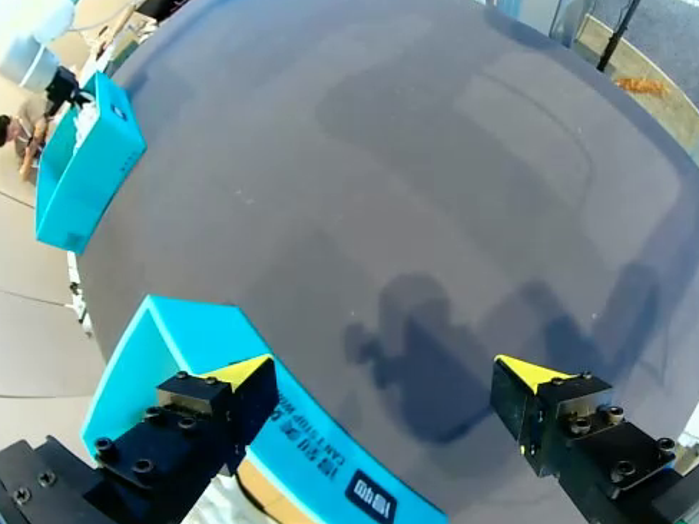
**Give me the depth of point (480, 256). Give it in millimeters. Tell me briefly.**
Its depth is about 300 mm.

**From where the camera is, is point (457, 131) the more distant one compared to point (539, 347)? Write 1 for yes and 0 for no.**
1

**How far away from the viewer does point (275, 36) sit, in millimeters? Tell me briefly.**
457 mm from the camera.

**Which of point (595, 33) and point (390, 494) is at the greater distance from the camera? Tell me briefly.**
Point (595, 33) is the more distant one.

**What is the depth value of point (294, 209), in millimeters? Tell me briefly.**
364 mm from the camera.

**What's the as-the-crow-flies distance from point (294, 209) to point (595, 33), in millimeters? Tell me briefly.**
2173 mm

**Please determine how far apart point (275, 36) and point (539, 347) are. Give it in millimeters. Tell me briefly.**
It's about 662 mm.

